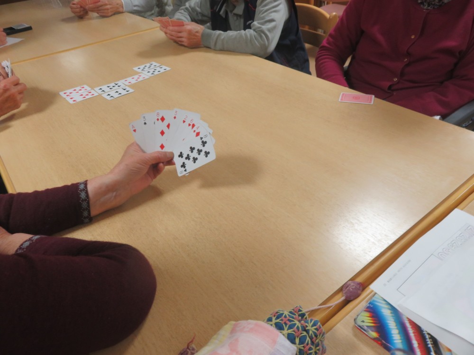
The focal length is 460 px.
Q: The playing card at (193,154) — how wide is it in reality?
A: 5.1cm
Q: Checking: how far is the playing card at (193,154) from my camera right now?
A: 81.7cm
